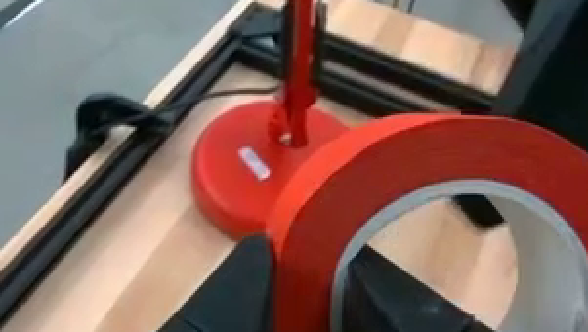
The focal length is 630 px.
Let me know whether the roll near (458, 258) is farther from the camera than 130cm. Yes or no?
No.
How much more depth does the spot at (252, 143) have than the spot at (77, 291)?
9.5cm behind.
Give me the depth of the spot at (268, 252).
It's 10.0cm away.
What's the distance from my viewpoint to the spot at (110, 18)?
Maybe 223.2cm.
